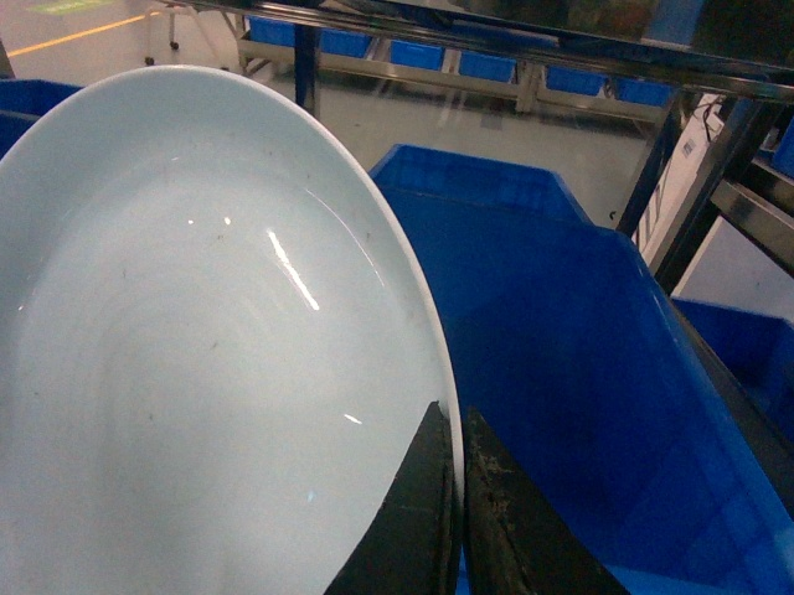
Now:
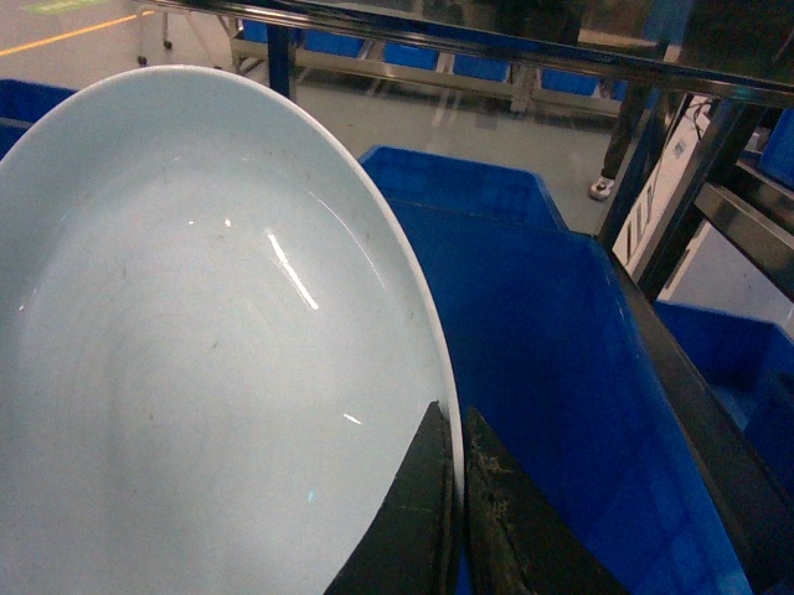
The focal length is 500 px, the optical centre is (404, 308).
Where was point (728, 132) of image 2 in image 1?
[744, 131]
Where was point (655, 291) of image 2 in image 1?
[670, 287]
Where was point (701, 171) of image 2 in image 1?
[717, 169]
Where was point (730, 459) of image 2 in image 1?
[757, 443]
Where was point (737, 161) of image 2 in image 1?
[753, 159]
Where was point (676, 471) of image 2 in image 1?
[726, 444]
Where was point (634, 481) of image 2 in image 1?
[679, 457]
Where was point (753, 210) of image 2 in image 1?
[770, 205]
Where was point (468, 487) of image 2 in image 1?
on the gripper
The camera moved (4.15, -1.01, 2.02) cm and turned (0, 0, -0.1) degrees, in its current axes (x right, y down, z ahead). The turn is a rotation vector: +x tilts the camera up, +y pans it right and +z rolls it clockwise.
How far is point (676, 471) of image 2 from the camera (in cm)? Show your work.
Match in image 1: (726, 444)
Lens distortion: small
Without the rotation = (726, 444) rotated by (0, 0, 0.1) degrees = (726, 445)
Disparity in x = 726 - 676 = 50 px
Pixels from centre = 726 - 404 = 322 px
Depth = (focal length · move right - pixels from centre · move ahead) / disparity = (500 · 4.15 - 322 · 2.02) / 50 = (2075 - 650.44) / 50 = 1424.56 / 50 = 28.5 cm
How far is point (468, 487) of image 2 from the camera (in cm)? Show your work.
Match in image 1: it moves with the camera, so can't triangulate
Estimated depth ≈ 8.2 cm
